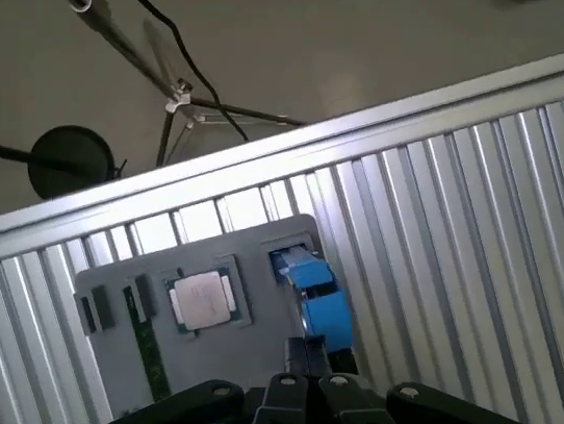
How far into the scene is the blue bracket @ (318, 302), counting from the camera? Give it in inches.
7.4in.
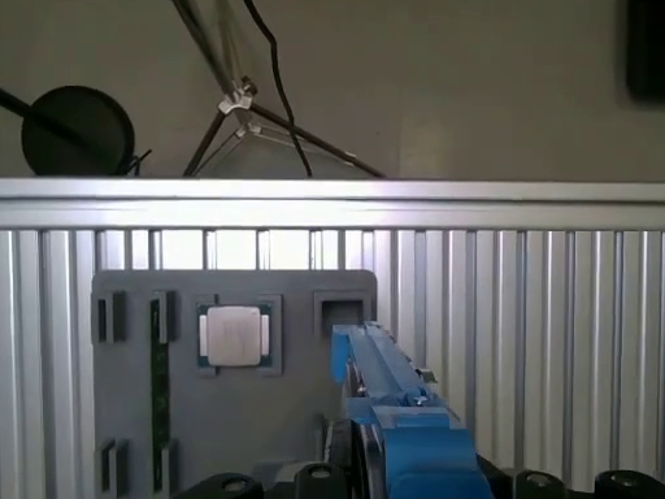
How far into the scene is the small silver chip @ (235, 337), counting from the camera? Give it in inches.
14.2in.
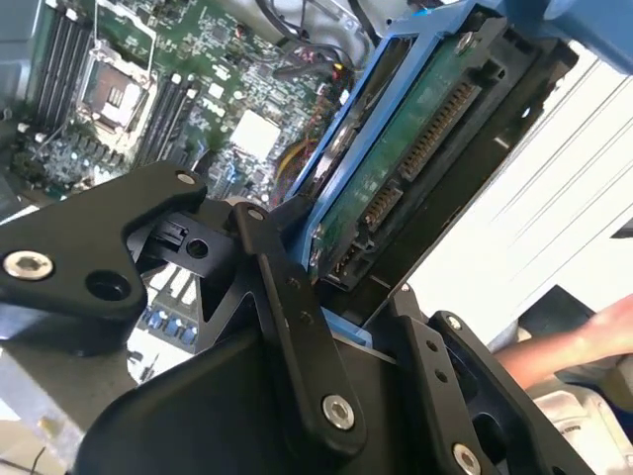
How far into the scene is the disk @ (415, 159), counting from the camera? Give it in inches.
4.1in.
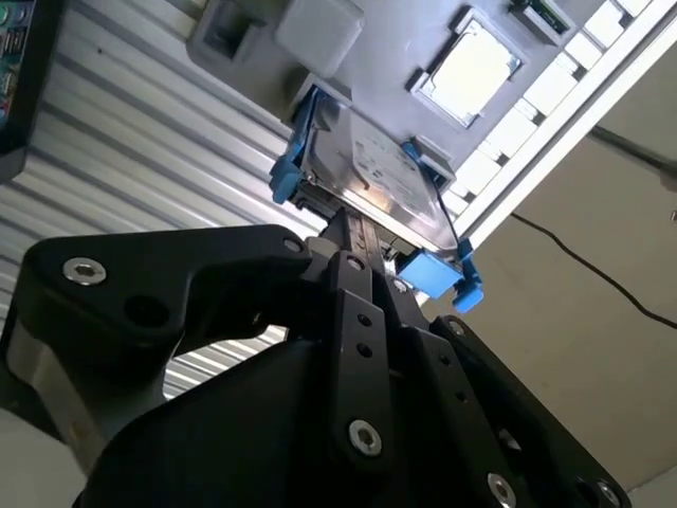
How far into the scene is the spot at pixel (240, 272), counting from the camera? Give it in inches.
3.8in.
